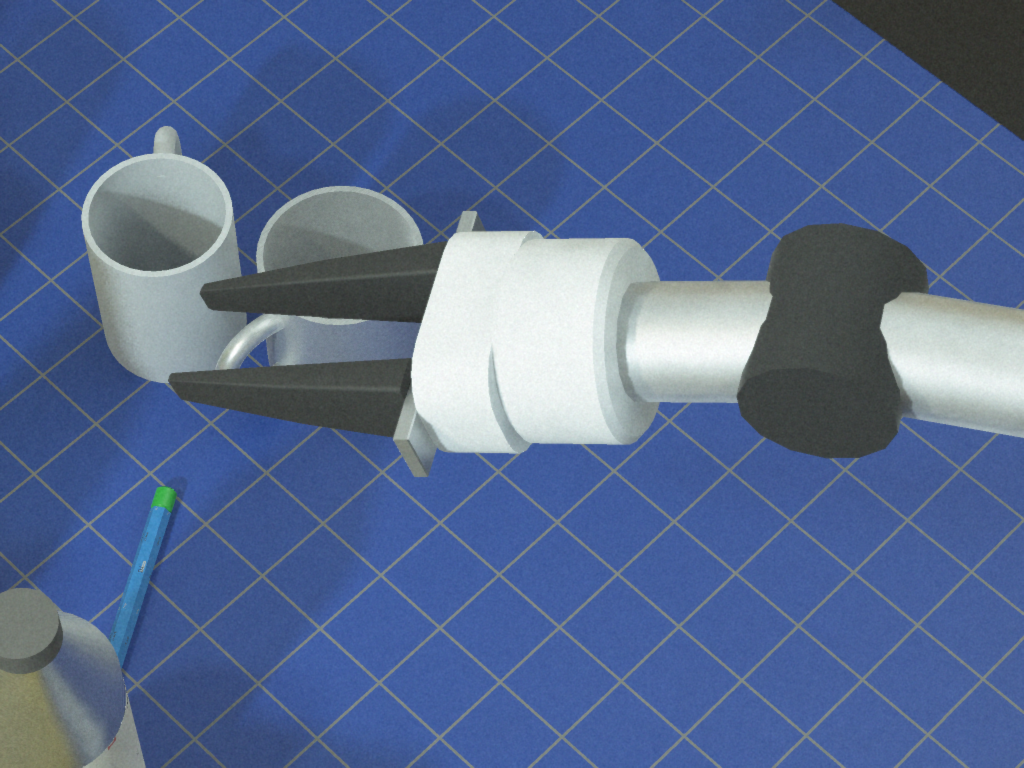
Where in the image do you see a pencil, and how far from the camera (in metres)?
[141,570], 1.277 metres

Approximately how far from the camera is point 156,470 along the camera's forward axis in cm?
131.4

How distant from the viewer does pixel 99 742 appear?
3.668ft

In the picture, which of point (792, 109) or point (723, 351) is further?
point (792, 109)

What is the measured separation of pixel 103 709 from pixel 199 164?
11.44 inches

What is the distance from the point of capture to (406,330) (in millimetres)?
1293

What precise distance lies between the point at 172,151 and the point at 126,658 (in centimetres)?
23.4

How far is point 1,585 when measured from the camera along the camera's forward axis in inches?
50.49

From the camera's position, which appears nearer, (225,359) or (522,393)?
(522,393)

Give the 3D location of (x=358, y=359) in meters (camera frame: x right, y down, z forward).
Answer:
(-0.069, -0.011, 1.289)

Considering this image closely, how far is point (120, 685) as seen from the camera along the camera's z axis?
1122 mm

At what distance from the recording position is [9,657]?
3.508 feet

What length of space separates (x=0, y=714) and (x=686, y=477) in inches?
14.24

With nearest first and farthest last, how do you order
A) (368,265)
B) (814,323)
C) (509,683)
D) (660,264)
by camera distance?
(814,323)
(368,265)
(509,683)
(660,264)

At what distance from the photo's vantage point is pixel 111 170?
129.2 cm

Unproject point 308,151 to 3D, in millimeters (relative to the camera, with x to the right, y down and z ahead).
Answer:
(-100, -115, 1409)

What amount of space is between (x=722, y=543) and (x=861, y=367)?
1.254 feet

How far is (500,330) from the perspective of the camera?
96.3cm
